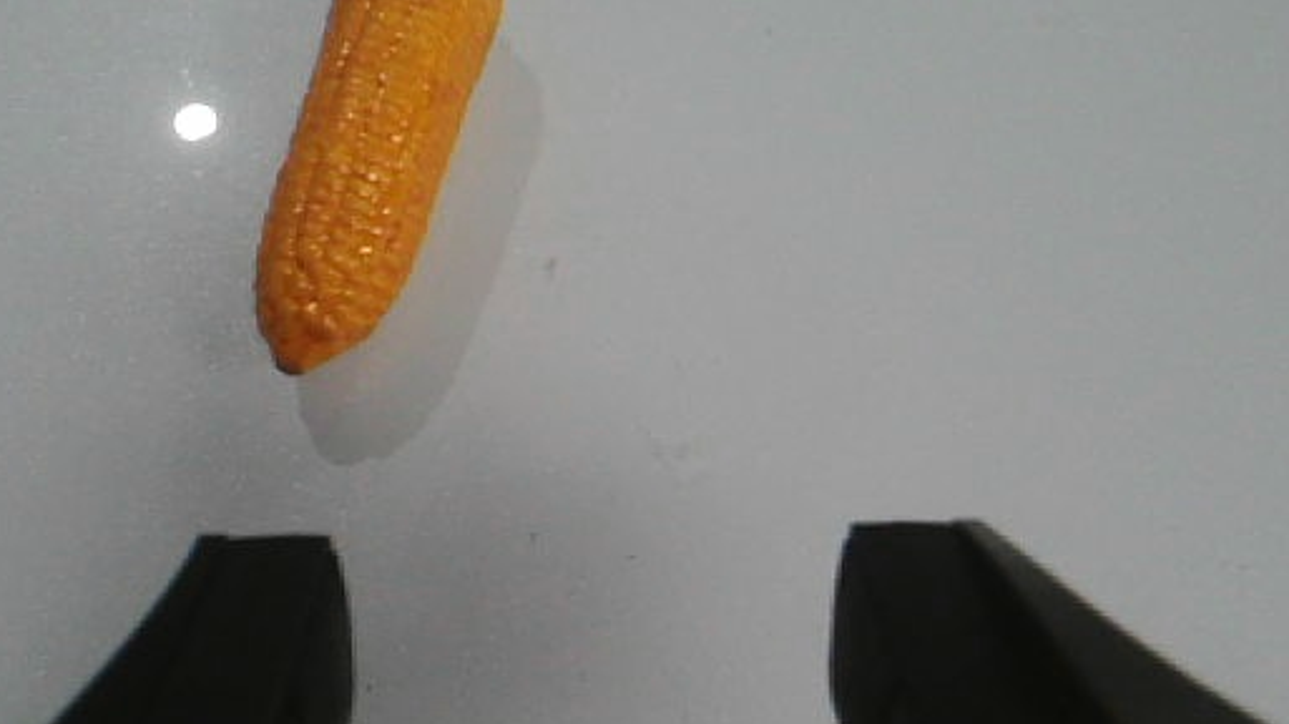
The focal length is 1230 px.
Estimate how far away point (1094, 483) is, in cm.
32.7
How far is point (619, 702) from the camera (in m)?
0.300
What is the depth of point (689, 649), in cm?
30.6
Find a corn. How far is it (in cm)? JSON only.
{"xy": [415, 11], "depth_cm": 32.1}
